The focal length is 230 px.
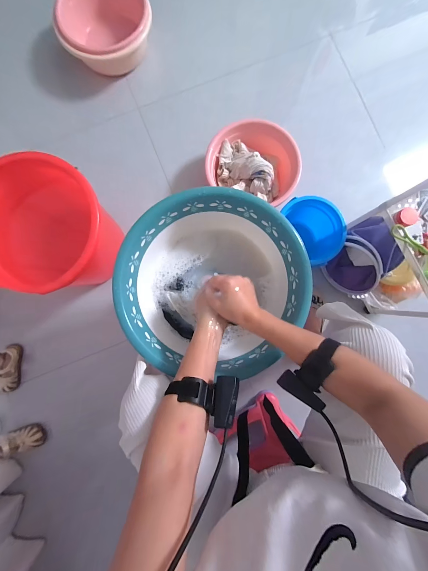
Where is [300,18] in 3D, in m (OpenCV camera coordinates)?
(0.409, -1.256, 1.081)

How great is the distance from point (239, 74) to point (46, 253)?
1.090m

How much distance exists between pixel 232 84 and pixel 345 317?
1.148 m

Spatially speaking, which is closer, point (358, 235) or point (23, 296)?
point (358, 235)

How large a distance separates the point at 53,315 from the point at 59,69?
0.933 m

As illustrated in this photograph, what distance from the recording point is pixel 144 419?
0.337 metres

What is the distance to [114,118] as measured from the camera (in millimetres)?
893

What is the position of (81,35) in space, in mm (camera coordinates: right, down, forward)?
(-484, -913, 839)

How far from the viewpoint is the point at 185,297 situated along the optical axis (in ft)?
1.721

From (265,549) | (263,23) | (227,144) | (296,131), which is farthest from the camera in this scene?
(263,23)

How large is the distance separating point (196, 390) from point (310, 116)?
46.16 inches

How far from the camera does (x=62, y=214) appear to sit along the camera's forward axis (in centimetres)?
74.7

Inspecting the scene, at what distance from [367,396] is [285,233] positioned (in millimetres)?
295

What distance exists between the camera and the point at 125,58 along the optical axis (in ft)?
2.847

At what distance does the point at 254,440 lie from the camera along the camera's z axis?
0.724 m

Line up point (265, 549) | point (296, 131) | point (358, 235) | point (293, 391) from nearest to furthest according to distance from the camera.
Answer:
point (265, 549) → point (293, 391) → point (358, 235) → point (296, 131)

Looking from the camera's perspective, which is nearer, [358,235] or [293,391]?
[293,391]

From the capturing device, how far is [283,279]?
0.494 meters

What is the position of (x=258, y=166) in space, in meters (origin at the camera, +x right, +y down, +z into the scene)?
(0.148, -0.394, 0.760)

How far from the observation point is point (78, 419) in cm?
84.2

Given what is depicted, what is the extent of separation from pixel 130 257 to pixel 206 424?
12.85 inches

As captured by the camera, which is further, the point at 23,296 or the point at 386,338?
the point at 23,296

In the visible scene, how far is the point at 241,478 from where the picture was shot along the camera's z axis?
0.418 meters
